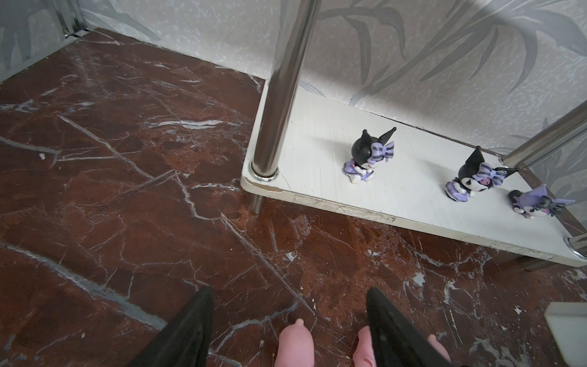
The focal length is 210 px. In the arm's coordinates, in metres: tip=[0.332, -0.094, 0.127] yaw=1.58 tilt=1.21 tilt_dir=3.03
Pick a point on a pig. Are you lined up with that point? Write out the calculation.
Pig: at (293, 344)
Where the gripper would land if lowered vertically: (249, 338)
Offset right in the picture ≈ 0.033 m
Offset up in the picture ≈ -0.005 m
Picture right, in the arm's axes = (cos(yaw), sin(yaw)) = (cos(1.58), sin(1.58)) = (-0.009, 1.000)
Picture up, in the arm's axes = (-sin(yaw), cos(yaw)) = (-1.000, -0.009)
Move = offset right × picture right + offset up × picture up = 0.033 × (-0.009, 1.000) + (-0.005) × (-1.000, -0.009) = (0.005, 0.033) m
Target = tip + move = (0.332, -0.094) + (0.005, 0.033) = (0.337, -0.061) m
Length of the move = √(0.005² + 0.033²) = 0.033 m
Lined up (within 0.02 m)? 0.033 ≥ 0.02, so no
